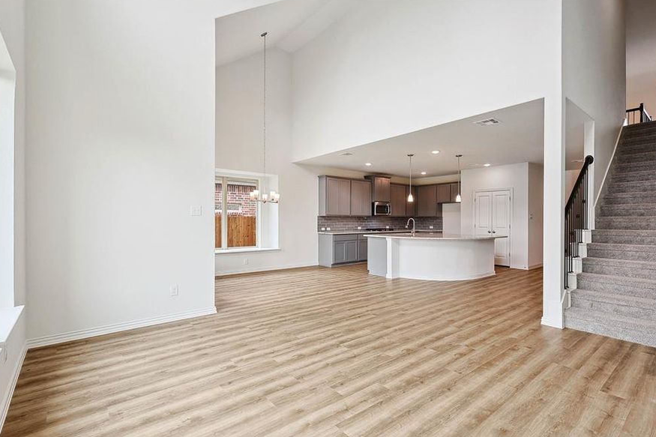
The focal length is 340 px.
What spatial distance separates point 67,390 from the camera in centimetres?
250

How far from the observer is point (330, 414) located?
7.14 feet

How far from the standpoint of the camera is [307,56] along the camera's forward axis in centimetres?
819

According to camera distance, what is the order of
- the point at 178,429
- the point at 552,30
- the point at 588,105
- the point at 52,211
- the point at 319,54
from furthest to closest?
the point at 319,54, the point at 588,105, the point at 552,30, the point at 52,211, the point at 178,429

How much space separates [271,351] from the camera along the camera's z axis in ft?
10.5

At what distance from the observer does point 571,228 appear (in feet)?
14.7

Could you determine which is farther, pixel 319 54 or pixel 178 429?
pixel 319 54

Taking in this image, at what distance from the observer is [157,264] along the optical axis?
402 cm

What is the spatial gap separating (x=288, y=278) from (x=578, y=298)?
484 centimetres

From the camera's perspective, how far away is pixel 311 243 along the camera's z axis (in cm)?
895

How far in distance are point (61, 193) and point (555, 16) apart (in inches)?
230

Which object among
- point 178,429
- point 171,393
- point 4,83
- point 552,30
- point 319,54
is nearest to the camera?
point 178,429

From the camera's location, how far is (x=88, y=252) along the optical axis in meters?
3.61

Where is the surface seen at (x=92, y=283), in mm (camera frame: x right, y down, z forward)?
(-2515, 696, 3638)

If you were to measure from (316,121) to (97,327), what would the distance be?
5.81 meters

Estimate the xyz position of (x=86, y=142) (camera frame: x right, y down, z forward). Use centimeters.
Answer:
(-257, -81, 363)

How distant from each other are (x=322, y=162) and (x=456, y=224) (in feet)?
15.2

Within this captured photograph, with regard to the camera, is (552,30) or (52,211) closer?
(52,211)

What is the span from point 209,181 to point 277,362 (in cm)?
253

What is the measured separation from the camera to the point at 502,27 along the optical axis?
458cm

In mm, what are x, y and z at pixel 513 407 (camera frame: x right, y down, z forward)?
(1234, 1254, 2267)

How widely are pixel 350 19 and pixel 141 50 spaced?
451 cm

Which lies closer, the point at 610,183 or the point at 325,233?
the point at 610,183
